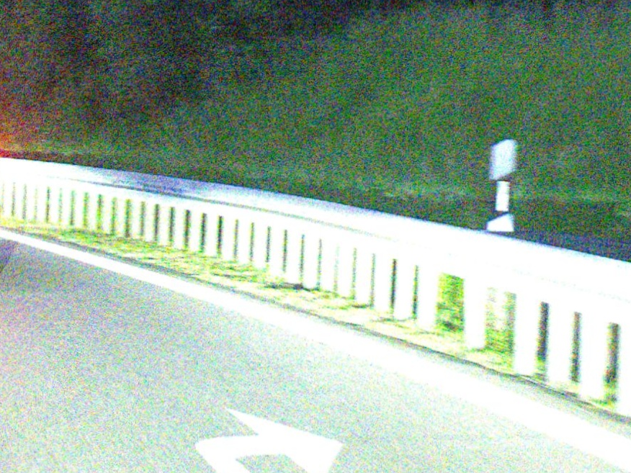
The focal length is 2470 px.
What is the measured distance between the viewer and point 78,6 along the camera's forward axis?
40857 mm

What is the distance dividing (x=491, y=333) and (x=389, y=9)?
65.7 feet

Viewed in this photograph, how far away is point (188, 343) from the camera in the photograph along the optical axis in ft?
53.3

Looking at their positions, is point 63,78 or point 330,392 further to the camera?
point 63,78

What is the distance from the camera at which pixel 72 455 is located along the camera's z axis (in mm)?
11088

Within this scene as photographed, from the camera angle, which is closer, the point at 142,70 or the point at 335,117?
the point at 335,117

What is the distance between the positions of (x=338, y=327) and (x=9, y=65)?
30974 mm

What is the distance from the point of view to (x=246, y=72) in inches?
1368

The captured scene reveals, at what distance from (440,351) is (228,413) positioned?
3.32m

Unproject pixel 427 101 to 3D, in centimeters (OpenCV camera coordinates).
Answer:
(121, -145, 2663)

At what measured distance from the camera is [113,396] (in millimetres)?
13370

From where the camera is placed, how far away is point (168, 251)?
25537mm

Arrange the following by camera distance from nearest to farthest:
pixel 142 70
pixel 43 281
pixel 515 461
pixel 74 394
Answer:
1. pixel 515 461
2. pixel 74 394
3. pixel 43 281
4. pixel 142 70

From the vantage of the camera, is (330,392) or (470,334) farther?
(470,334)

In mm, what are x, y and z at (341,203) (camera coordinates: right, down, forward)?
(244, -314, 23427)

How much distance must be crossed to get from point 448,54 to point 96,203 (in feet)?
22.3

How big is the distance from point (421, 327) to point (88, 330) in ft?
7.62

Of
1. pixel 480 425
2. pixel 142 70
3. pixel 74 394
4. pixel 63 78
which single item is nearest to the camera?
pixel 480 425

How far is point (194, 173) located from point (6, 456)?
19390 millimetres

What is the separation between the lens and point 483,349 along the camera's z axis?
15.7 m

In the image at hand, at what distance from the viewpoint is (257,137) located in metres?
30.4

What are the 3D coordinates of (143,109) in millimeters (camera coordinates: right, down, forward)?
(-2797, -2053, 40038)

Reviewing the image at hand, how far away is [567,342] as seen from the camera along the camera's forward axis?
1576 centimetres
